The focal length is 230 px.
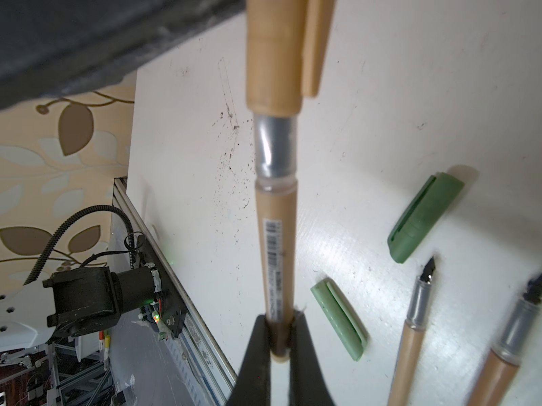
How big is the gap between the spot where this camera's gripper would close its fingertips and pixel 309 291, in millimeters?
120

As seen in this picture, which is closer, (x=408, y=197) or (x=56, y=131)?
(x=408, y=197)

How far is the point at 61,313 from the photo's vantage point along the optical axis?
30.8 centimetres

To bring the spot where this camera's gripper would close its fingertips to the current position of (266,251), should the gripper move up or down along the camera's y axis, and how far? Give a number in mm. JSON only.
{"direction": "up", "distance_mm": 35}

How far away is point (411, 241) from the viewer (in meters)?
0.14

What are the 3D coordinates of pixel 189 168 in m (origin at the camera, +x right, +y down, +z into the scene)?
(-0.119, -0.048, 0.341)

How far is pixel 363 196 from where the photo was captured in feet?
0.55

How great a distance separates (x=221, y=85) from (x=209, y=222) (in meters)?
0.17

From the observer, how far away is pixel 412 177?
14.4 centimetres

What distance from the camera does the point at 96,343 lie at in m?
0.76

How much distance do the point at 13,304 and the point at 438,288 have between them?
17.32 inches

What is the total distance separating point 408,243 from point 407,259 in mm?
11

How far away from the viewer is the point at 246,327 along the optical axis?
0.28m

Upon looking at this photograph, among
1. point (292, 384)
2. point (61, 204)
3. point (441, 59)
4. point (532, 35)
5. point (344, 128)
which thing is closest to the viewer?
point (292, 384)

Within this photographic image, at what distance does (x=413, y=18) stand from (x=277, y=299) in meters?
0.17

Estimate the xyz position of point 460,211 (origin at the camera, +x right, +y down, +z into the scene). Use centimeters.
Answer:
(11.1, 0.5, 12.8)

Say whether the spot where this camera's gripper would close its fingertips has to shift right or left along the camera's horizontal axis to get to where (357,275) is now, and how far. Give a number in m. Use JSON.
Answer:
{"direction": "right", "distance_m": 0.065}

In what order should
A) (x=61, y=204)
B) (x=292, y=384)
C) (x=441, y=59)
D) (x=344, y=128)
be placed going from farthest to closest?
(x=61, y=204) > (x=344, y=128) > (x=441, y=59) > (x=292, y=384)

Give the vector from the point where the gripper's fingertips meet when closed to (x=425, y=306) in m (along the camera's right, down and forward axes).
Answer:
(0.094, 0.012, 0.044)

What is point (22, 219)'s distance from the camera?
0.52 metres

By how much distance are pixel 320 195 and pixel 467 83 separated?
11.3 centimetres

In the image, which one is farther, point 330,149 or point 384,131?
point 330,149

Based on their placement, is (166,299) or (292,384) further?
(166,299)

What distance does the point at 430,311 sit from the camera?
0.470 feet

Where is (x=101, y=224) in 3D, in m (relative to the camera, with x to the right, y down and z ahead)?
(-0.459, 0.054, 0.638)

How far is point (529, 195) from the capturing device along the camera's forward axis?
0.11 m

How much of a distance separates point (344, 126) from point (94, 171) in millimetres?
622
